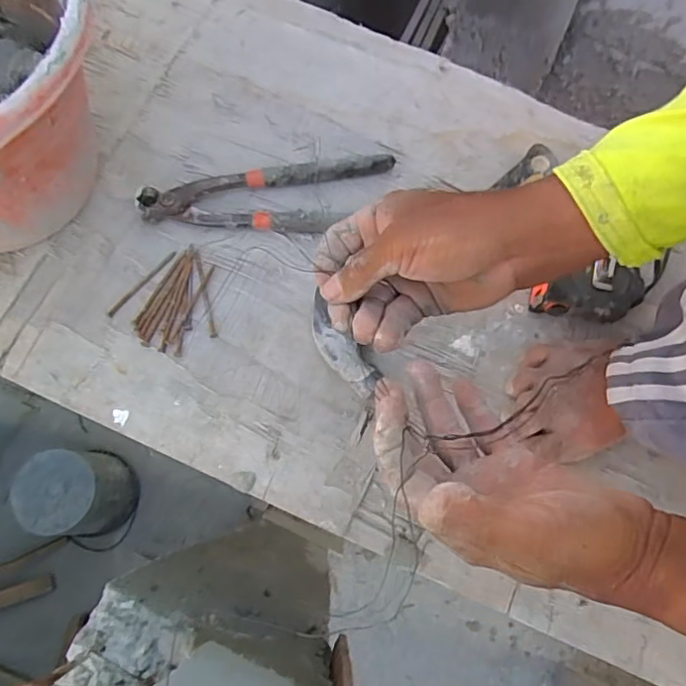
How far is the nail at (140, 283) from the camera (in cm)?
45.7
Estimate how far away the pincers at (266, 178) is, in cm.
47.6
